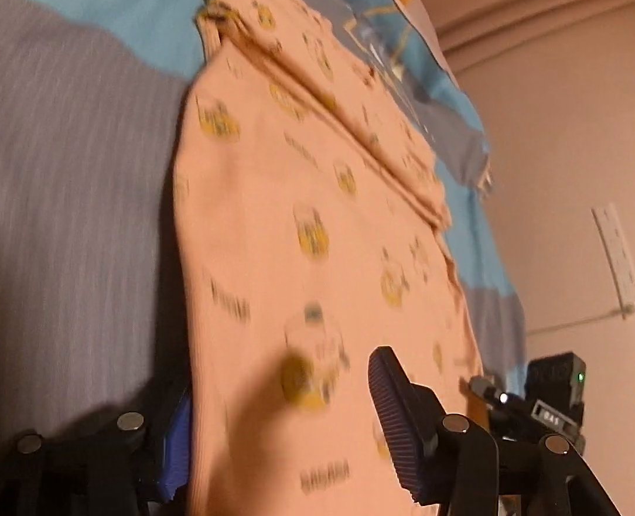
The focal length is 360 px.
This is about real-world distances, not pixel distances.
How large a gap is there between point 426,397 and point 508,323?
631 millimetres

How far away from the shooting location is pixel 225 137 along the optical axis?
5.91 inches

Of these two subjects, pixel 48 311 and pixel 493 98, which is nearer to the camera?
pixel 48 311

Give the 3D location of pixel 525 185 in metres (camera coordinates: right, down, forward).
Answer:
(0.802, -0.278, 1.208)

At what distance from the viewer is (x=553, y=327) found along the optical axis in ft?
3.418

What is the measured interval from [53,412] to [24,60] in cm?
11.8

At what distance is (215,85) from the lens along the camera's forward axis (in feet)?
0.512

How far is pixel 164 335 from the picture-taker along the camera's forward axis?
107 mm

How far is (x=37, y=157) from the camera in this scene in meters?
0.084

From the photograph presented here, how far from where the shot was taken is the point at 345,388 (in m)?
0.167

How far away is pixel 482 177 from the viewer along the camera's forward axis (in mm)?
819

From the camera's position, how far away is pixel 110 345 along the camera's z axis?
90 mm

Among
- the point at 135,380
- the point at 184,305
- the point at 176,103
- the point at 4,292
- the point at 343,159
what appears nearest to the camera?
the point at 4,292

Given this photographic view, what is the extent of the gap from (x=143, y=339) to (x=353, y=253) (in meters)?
0.139

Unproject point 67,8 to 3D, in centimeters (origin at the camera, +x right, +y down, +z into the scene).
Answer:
(-10.5, -10.9, 9.9)

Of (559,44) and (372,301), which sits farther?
(559,44)

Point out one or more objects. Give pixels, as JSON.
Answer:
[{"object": "socket strip", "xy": [617, 259]}]

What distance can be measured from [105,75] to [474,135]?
794 mm
